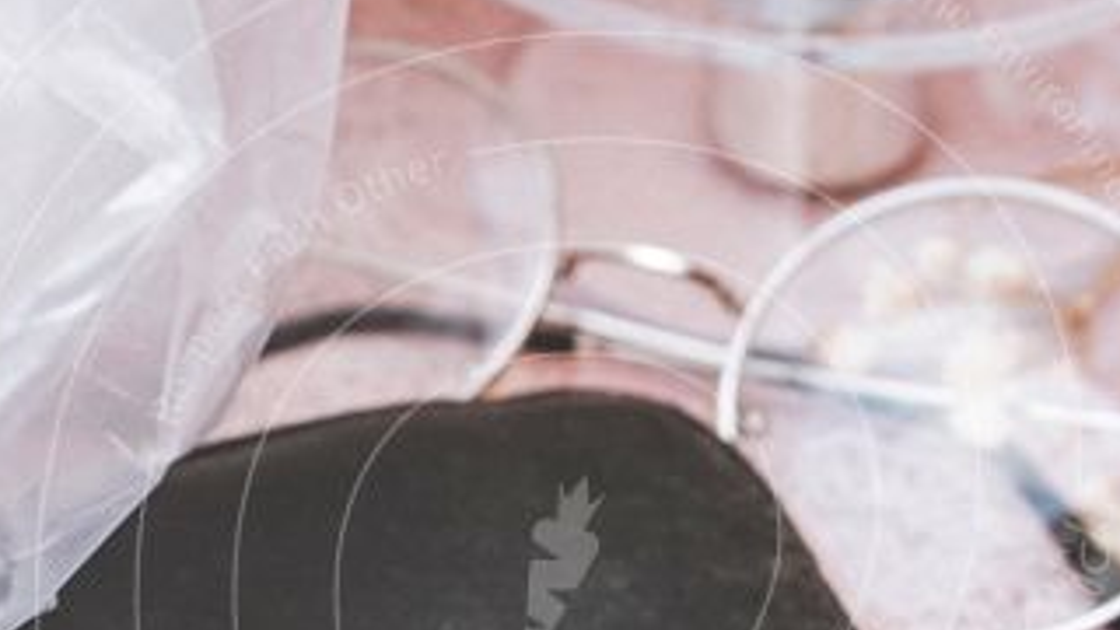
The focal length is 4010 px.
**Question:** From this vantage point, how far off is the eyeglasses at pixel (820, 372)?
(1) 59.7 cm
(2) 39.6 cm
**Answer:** 2

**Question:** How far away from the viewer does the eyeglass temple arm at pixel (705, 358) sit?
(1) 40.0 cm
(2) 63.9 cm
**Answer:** 1

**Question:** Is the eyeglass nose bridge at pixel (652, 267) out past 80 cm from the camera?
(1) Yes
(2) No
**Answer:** 2

